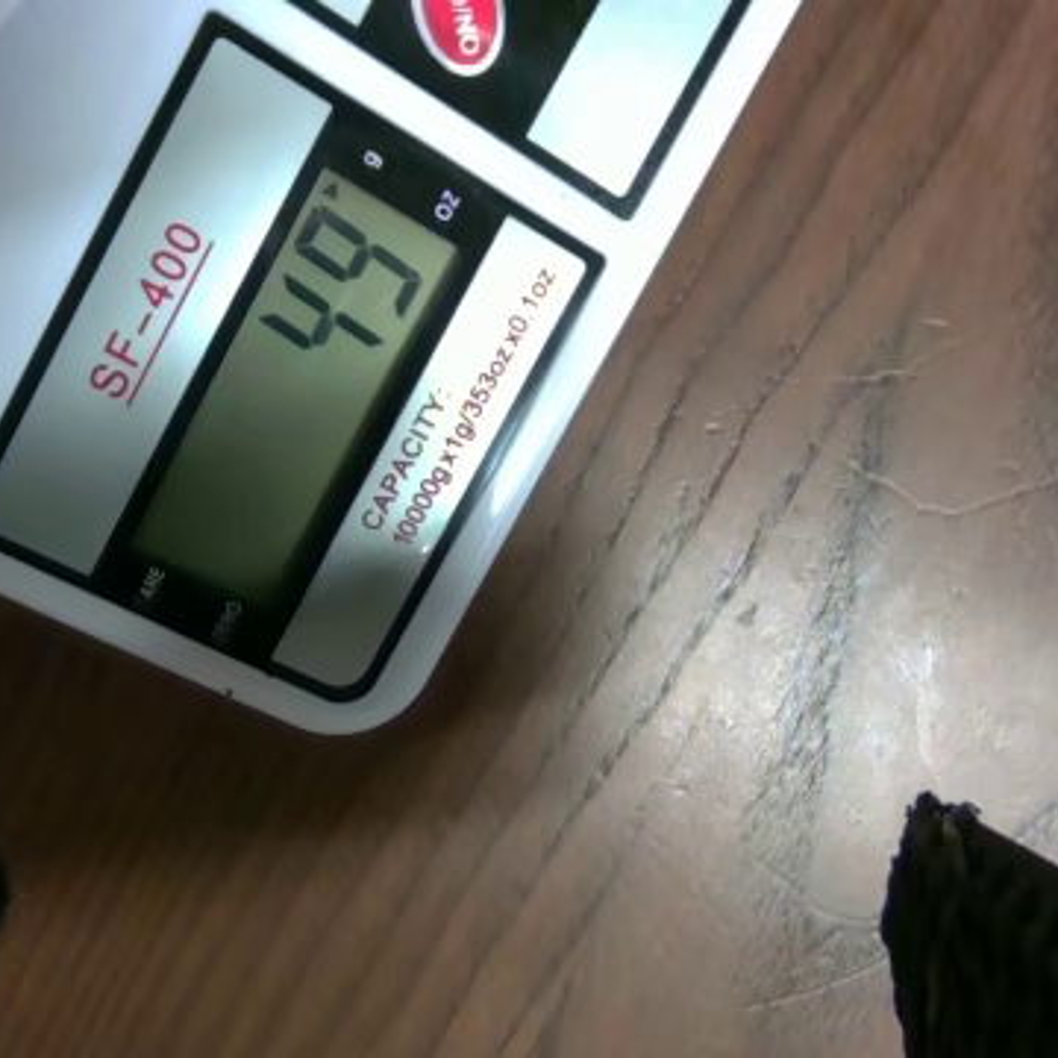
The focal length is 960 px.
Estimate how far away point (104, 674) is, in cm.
14.3
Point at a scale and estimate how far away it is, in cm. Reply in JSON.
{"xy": [163, 339], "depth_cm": 11.8}
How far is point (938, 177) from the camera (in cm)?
14.4
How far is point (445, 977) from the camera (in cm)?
15.4
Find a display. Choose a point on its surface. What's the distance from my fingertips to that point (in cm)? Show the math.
Where the fingertips would meet: pixel (442, 869), depth: about 9.5 cm
Display: pixel (360, 274), depth: about 12.1 cm
Forward = object depth - fingertip depth = 12.1 - 9.5 = 2.6 cm
Right of the fingertips: about -1.1 cm
Down from the fingertips: about -6.6 cm
Total distance = sqrt(forward^2 + right^2 + down^2) = sqrt(2.6^2 + (-1.1)^2 + (-6.6)^2) = 7.2 cm
